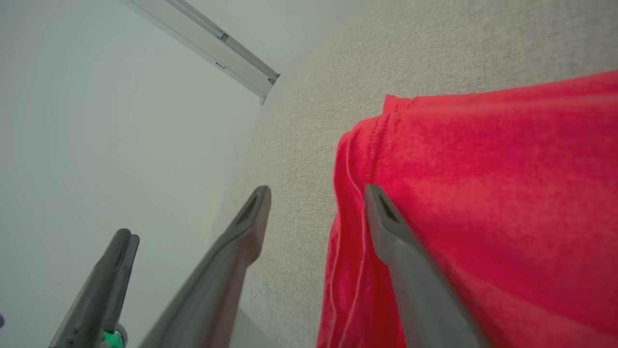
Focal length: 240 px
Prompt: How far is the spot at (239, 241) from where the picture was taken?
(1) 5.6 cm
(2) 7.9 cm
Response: (2)

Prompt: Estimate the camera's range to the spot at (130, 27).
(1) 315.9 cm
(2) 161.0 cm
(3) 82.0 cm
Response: (3)

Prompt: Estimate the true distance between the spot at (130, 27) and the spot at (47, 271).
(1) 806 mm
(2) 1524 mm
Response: (1)

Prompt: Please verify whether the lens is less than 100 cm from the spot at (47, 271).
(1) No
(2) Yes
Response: (2)

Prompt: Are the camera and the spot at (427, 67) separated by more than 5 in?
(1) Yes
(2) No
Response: (1)

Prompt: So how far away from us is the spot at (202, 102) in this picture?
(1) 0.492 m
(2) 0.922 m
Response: (2)

